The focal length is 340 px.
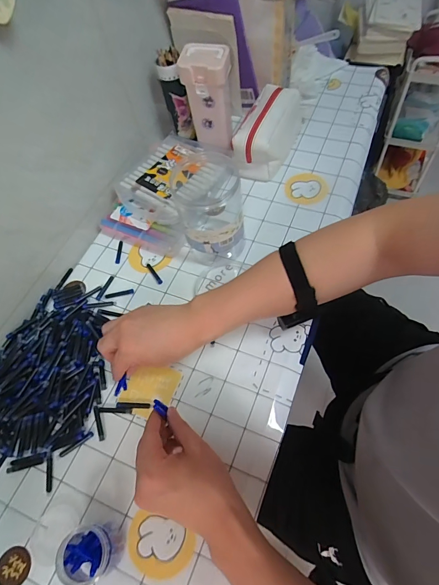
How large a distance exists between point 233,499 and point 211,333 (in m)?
0.177

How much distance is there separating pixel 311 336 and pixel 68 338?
362 mm

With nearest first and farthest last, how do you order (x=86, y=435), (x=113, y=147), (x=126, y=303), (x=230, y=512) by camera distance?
(x=230, y=512) < (x=86, y=435) < (x=126, y=303) < (x=113, y=147)

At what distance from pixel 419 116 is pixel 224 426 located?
1.583 metres

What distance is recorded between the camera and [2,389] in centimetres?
48.6

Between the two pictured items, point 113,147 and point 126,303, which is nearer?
point 126,303

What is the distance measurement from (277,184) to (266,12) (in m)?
0.291

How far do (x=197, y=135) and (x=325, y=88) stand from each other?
0.354m

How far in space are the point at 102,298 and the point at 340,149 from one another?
553 mm

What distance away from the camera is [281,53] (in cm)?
68.4

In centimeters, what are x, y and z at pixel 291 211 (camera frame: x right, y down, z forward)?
(13.4, -14.9, 62.7)

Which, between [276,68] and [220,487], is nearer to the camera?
[220,487]

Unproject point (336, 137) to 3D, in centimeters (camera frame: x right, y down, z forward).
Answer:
(25.0, -32.9, 72.3)

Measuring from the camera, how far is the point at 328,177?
26.28 inches

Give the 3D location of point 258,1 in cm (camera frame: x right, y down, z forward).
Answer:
(6.8, -50.4, 59.7)

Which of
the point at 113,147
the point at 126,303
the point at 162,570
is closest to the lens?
the point at 162,570

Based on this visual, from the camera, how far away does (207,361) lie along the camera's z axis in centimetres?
50.1

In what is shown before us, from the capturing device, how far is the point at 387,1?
46.15 inches

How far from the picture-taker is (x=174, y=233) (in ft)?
1.993

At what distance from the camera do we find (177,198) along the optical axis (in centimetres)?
60.4

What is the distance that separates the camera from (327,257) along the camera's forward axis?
0.391m

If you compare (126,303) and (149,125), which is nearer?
(126,303)

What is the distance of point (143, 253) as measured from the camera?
0.616 meters
